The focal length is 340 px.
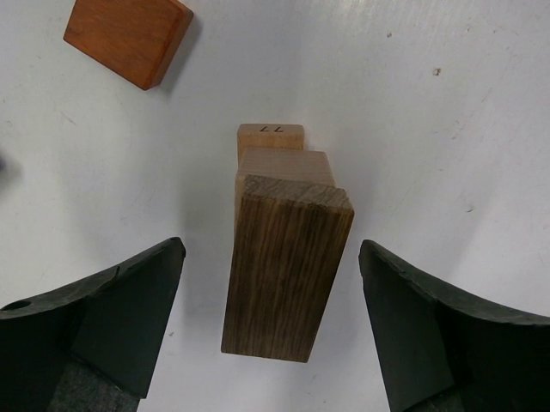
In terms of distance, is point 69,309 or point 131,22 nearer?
point 69,309

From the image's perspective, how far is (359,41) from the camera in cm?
11.9

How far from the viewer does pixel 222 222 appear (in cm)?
15.5

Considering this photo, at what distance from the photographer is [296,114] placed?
0.13m

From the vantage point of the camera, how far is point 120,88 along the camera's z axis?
5.04 inches

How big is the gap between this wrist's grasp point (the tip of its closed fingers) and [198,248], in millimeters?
37

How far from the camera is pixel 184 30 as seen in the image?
116 mm

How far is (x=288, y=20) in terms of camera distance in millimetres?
116

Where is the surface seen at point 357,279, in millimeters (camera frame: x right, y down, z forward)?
(38, 38, 170)

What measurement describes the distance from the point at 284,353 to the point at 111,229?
0.331ft

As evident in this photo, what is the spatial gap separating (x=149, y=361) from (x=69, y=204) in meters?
0.08

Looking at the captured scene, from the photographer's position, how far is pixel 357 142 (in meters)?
0.14

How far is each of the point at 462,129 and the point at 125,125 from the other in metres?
0.14

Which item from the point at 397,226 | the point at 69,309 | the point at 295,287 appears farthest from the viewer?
the point at 397,226

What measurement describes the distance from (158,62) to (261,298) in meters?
0.08

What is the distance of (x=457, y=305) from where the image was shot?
76mm

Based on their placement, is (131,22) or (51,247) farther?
(51,247)

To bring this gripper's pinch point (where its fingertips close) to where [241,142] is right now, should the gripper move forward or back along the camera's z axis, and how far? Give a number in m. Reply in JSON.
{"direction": "back", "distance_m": 0.024}

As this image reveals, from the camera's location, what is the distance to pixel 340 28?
11.7 centimetres

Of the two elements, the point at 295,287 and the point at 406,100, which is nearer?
the point at 295,287

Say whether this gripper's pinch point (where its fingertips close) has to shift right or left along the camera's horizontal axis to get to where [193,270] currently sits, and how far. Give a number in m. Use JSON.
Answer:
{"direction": "left", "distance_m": 0.039}

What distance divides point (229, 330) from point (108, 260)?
0.09 meters

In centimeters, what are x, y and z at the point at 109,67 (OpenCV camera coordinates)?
(-5.7, -4.6, 11.1)

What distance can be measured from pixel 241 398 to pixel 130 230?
0.14m

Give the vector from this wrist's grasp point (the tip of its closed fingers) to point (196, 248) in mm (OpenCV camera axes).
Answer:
(-36, 3, 13)

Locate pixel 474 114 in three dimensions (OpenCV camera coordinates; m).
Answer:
(0.075, -0.035, 0.131)

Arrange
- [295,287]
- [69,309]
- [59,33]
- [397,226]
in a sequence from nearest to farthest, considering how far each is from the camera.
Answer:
1. [69,309]
2. [295,287]
3. [59,33]
4. [397,226]
